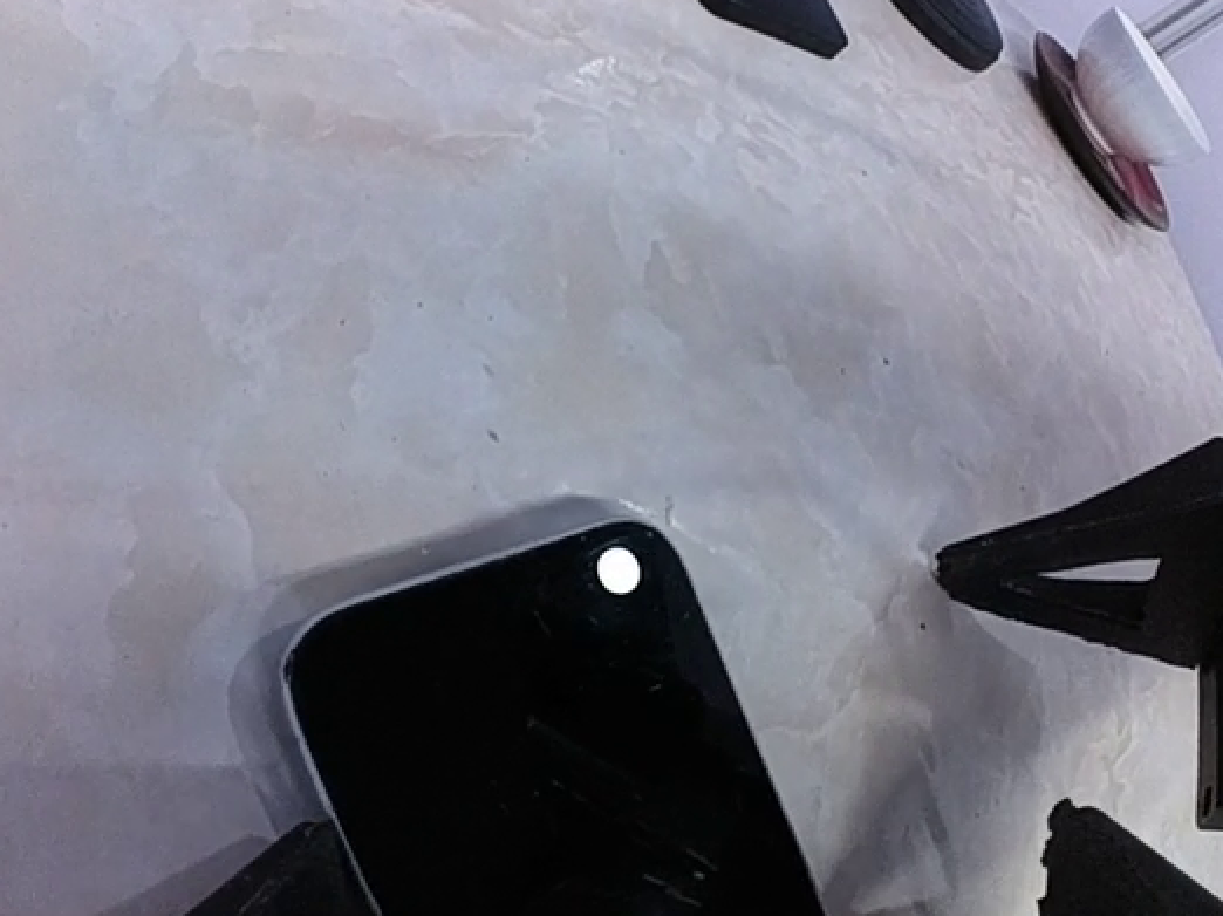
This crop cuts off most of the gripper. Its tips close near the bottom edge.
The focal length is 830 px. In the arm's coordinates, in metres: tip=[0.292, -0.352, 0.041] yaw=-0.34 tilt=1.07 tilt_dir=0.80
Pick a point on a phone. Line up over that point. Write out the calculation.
Phone: at (525, 736)
Going straight down, the gripper lands at: (580, 868)
Error right in the picture ≈ -0.009 m
Error up in the picture ≈ 0.020 m
Picture right, in the arm's axes = (cos(yaw), sin(yaw)) = (cos(-0.34), sin(-0.34)) = (0.943, -0.333)
Picture up, in the arm's axes = (-sin(yaw), cos(yaw)) = (0.333, 0.943)
Move = error right × picture right + error up × picture up = -0.009 × (0.943, -0.333) + 0.020 × (0.333, 0.943) = (-0.002, 0.022) m
Target = tip + move = (0.292, -0.352) + (-0.002, 0.022) = (0.290, -0.330) m
Distance to move = √((-0.002)² + 0.022²) = 0.022 m
Already lined up (within 0.02 m)? 0.022 ≥ 0.02, so no
